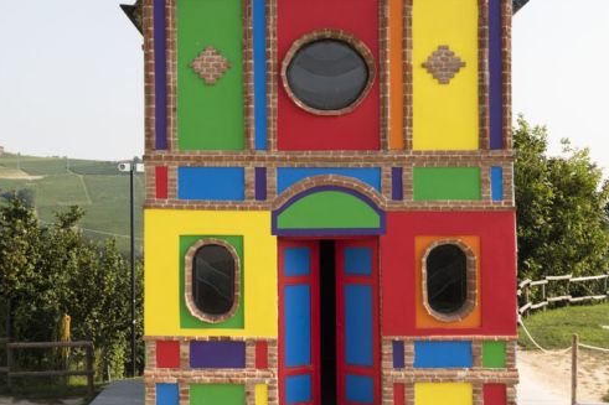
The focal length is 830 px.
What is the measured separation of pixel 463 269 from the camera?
41.5 ft

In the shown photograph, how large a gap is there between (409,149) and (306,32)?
232cm

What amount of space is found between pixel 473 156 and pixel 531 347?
325 inches

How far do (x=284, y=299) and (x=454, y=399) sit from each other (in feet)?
9.44

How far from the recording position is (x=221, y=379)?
40.3 ft

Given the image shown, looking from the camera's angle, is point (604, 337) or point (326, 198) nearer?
point (326, 198)

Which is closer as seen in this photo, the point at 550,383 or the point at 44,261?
the point at 550,383

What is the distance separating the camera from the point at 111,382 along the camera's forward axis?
16235 mm

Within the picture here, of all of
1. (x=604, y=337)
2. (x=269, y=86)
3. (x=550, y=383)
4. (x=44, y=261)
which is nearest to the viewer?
(x=269, y=86)

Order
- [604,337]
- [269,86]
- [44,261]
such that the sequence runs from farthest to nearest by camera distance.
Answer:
[44,261] → [604,337] → [269,86]

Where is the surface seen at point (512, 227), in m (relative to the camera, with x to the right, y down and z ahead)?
(3.06, 0.36, 12.52)

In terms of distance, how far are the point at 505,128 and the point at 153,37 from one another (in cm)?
540

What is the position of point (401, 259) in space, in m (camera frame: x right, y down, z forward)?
(1.43, 0.84, 12.53)

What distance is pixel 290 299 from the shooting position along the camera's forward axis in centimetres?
1281

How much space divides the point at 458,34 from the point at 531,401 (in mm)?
6338

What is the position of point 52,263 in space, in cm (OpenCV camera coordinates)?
(-1175, 284, 3854)

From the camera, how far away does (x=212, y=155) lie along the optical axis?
12.3 meters

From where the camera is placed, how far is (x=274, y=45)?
12301 mm

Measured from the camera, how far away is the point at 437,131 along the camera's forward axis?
12.5m

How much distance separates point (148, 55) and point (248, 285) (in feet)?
12.2

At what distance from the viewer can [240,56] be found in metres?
12.3

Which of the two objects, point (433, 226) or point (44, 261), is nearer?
point (433, 226)

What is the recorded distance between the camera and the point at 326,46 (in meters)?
12.5
